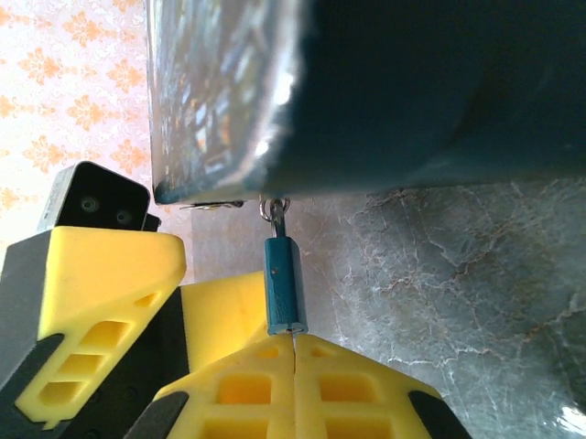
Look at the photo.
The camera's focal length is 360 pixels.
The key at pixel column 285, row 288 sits 9.6 centimetres from the camera.
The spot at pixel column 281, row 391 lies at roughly 6.4 centimetres from the camera.
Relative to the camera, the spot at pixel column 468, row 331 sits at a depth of 9.9 centimetres.
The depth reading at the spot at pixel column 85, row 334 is 9.5 centimetres.
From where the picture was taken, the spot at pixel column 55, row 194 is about 17.5 centimetres away.
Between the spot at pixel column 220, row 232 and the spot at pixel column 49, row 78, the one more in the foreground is the spot at pixel column 220, row 232.
